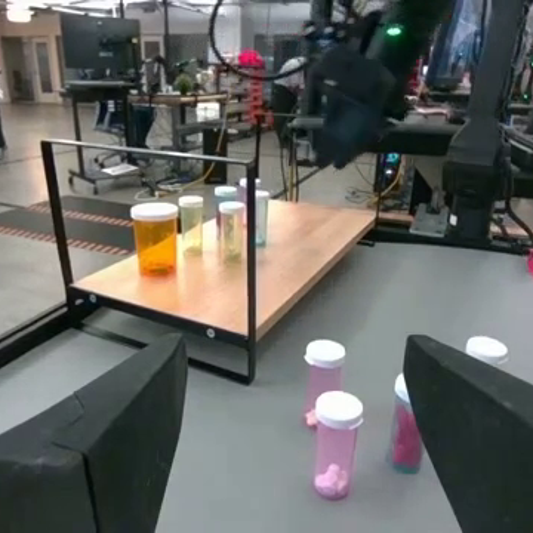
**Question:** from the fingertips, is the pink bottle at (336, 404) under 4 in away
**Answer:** no

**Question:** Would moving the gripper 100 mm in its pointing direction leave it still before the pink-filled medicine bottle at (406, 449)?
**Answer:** yes

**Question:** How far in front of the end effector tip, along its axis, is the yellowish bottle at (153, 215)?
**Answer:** 36.0 cm

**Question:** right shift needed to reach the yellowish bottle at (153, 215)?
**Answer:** no

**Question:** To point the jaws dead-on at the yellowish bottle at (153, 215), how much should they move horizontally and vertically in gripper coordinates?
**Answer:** left: 11.0 cm, down: 5.3 cm

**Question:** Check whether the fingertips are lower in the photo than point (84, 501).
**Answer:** no

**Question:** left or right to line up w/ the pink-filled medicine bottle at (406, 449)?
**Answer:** right

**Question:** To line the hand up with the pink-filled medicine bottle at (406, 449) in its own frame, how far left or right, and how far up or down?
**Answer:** right: 9.0 cm, down: 16.5 cm

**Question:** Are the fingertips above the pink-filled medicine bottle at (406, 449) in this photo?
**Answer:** yes

